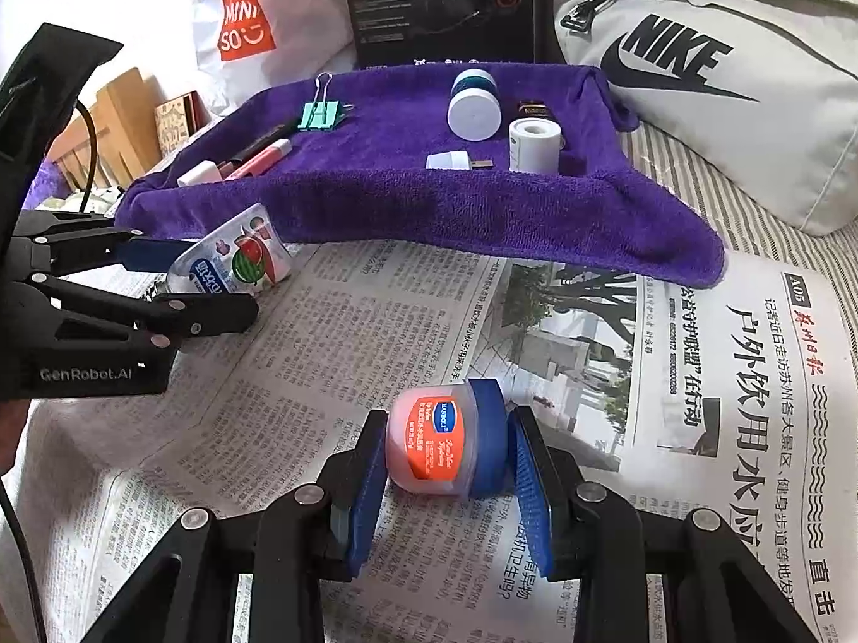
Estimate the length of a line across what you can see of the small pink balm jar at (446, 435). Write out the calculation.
True span ≈ 3.3 cm
Opposite edges: (446, 385), (446, 495)
Span in pixels = 495 - 385 = 110 px
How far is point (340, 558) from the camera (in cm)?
6.3
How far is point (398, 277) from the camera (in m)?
0.173
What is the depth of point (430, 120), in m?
0.276
